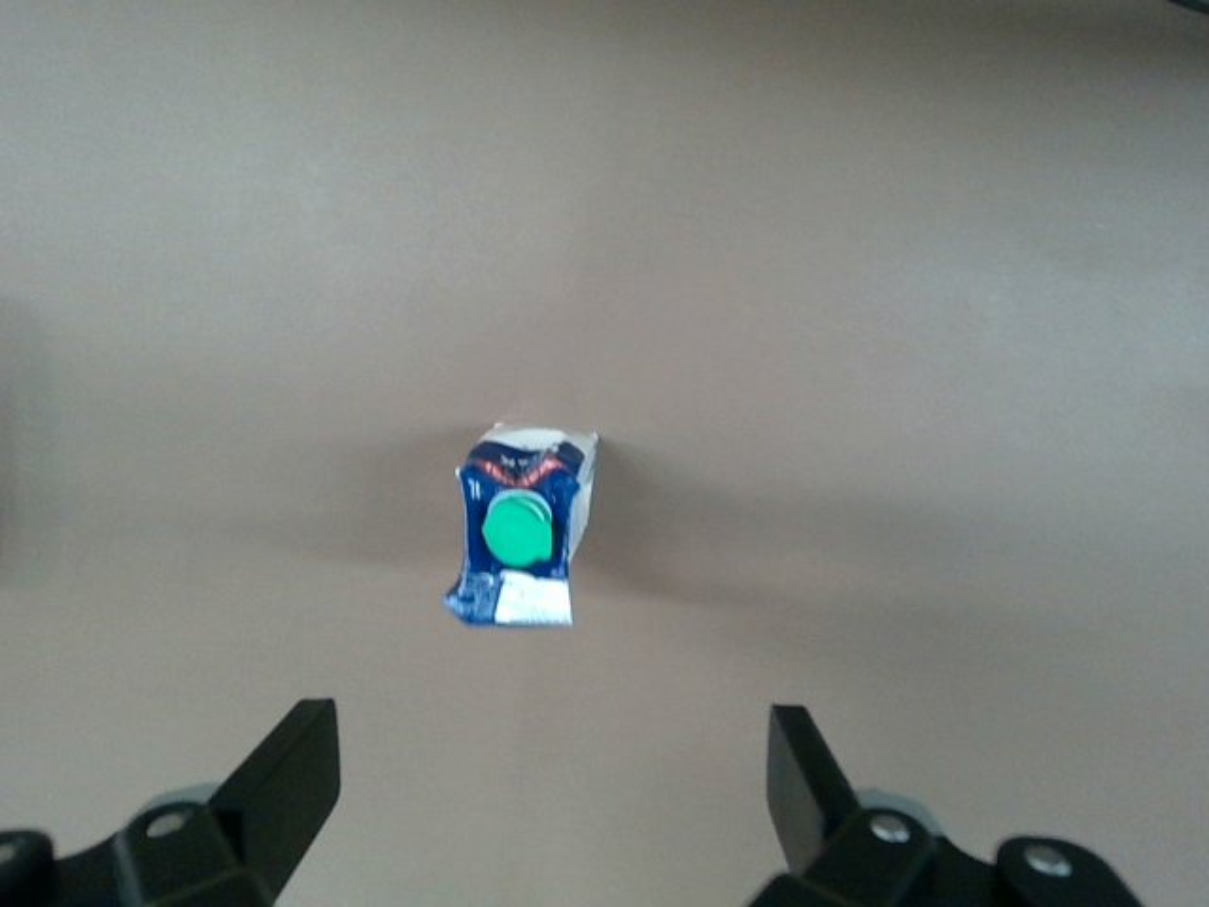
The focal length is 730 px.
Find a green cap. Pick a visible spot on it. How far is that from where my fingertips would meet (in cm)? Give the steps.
Where the fingertips would meet: pixel (561, 722), depth ≈ 16.4 cm
Green cap: pixel (518, 528), depth ≈ 35.2 cm
Ahead = object depth − fingertip depth = 35.2 − 16.4 = 18.8 cm
Right of the fingertips ≈ -3.3 cm
Down from the fingertips ≈ -2.5 cm
Total distance = √(ahead² + right² + down²) = √(18.8² + (-3.3)² + (-2.5)²) = 19.3 cm
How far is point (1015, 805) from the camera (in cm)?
58.4
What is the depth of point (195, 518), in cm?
54.5
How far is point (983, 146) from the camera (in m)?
0.50
